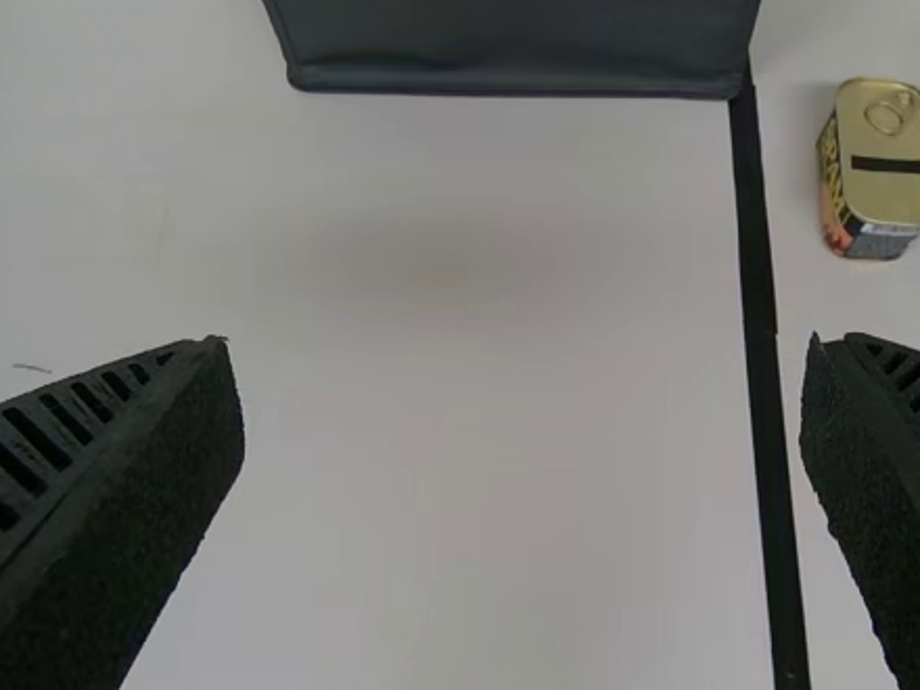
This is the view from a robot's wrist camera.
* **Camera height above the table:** 43 centimetres
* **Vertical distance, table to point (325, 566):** 0 centimetres
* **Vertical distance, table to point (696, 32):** 5 centimetres
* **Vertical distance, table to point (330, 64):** 2 centimetres
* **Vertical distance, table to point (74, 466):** 35 centimetres
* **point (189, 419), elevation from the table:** 34 centimetres
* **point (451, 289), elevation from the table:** 0 centimetres
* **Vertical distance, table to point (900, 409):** 34 centimetres
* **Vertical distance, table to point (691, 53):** 3 centimetres
